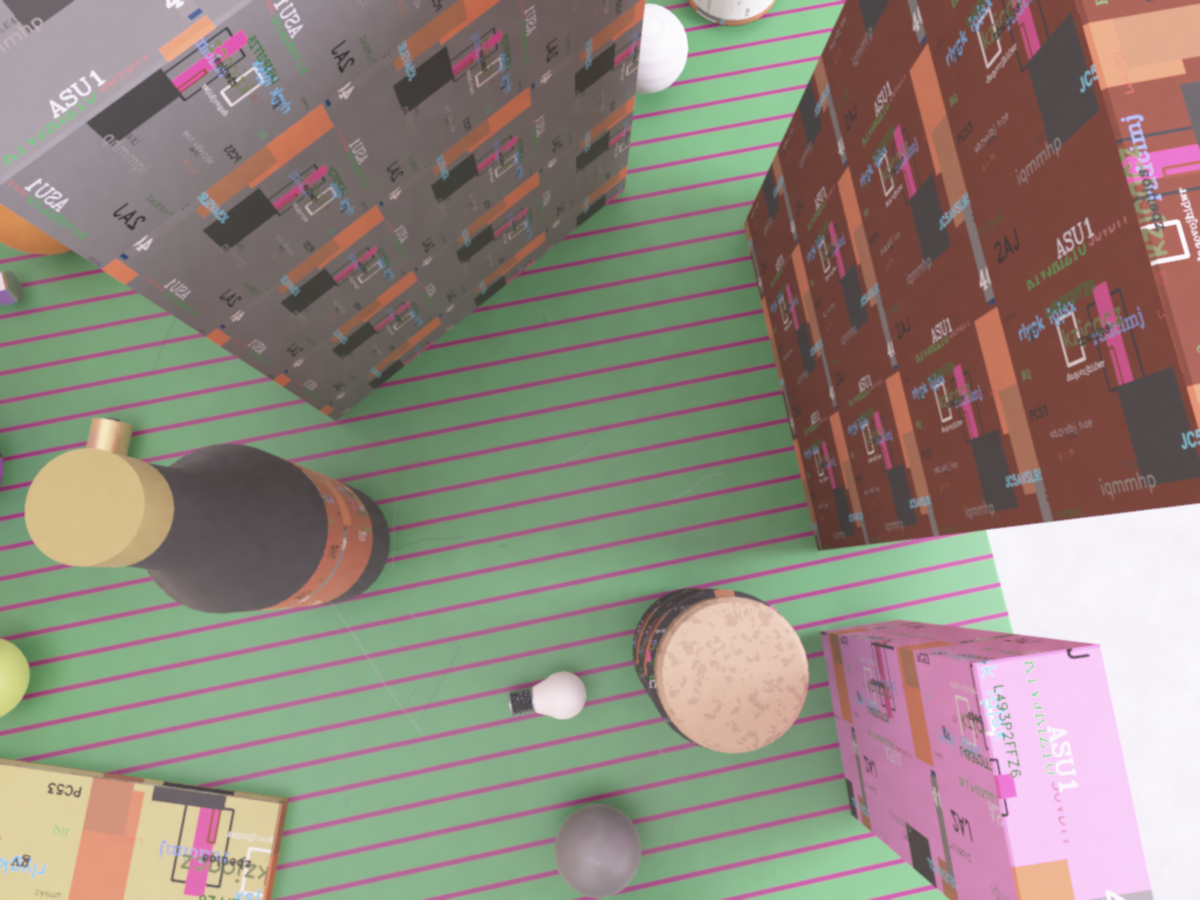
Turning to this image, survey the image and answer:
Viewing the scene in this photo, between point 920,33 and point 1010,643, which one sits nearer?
point 920,33

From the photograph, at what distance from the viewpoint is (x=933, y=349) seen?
28.5 cm

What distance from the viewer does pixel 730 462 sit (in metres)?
0.473

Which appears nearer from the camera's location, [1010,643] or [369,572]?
[1010,643]

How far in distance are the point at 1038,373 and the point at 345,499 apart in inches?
10.78

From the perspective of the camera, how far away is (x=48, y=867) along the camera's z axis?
429 millimetres

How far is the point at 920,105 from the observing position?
263 mm

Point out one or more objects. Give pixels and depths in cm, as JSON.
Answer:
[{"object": "ball", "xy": [597, 850], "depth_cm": 40.8}, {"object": "bulb", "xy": [551, 697], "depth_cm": 43.4}]

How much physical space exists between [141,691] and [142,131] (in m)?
0.329

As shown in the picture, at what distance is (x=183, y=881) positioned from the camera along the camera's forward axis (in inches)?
16.89

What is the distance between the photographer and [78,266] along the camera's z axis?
48.0 centimetres

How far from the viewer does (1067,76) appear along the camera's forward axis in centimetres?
19.4

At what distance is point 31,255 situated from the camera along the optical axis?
0.480 meters

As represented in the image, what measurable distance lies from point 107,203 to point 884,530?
11.15 inches

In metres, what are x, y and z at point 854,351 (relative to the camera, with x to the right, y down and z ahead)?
(0.098, -0.038, 0.356)

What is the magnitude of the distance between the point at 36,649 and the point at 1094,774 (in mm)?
459

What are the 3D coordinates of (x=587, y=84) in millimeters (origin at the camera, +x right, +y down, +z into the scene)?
(-5, -140, 354)

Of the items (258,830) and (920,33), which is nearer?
(920,33)
